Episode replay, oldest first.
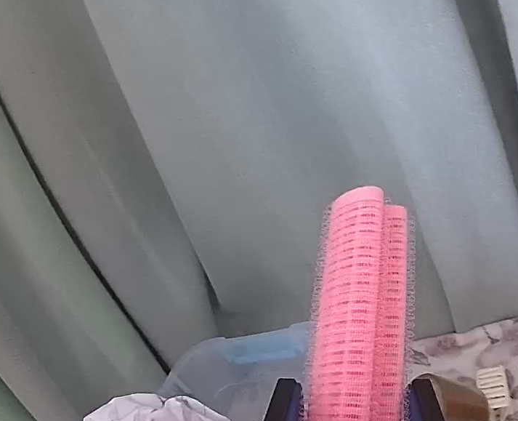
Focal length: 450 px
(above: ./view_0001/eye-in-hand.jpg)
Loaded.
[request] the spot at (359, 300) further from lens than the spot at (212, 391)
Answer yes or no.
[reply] no
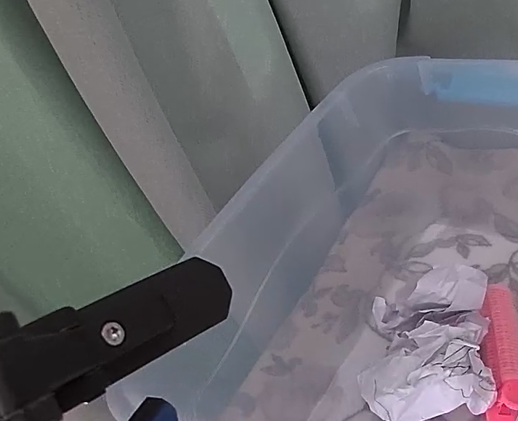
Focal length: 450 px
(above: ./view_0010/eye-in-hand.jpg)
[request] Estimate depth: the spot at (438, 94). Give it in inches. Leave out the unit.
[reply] 11.8
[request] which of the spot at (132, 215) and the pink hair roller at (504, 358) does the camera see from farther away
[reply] spot at (132, 215)
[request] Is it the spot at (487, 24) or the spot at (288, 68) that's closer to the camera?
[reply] spot at (487, 24)
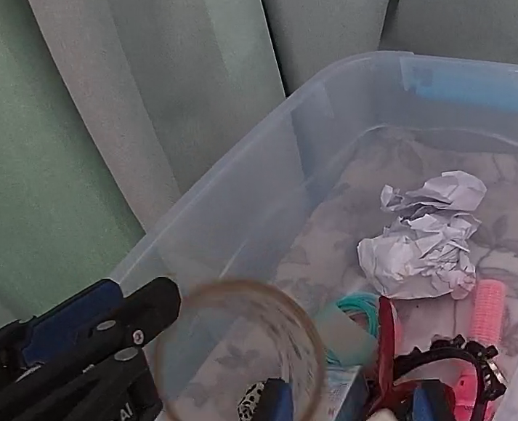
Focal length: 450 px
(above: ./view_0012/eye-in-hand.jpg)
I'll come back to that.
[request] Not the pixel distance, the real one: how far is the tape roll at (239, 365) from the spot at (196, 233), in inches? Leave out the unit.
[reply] 5.3
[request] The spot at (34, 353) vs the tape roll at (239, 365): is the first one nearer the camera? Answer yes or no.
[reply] yes
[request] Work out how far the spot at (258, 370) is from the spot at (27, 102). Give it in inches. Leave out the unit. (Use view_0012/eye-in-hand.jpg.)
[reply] 10.9
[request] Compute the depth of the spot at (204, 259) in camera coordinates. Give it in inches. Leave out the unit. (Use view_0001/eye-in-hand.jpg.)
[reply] 20.3
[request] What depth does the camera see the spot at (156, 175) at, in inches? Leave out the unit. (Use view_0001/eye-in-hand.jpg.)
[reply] 19.4
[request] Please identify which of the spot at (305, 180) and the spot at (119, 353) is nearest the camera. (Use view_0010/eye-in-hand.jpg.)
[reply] spot at (119, 353)
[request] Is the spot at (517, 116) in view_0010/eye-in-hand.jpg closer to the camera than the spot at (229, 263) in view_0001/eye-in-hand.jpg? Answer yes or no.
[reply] yes
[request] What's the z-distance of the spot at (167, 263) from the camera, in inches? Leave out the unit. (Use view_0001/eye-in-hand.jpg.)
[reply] 20.7
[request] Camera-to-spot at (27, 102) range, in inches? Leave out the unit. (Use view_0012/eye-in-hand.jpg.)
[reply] 12.0
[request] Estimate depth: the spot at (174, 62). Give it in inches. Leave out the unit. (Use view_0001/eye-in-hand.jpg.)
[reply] 15.1
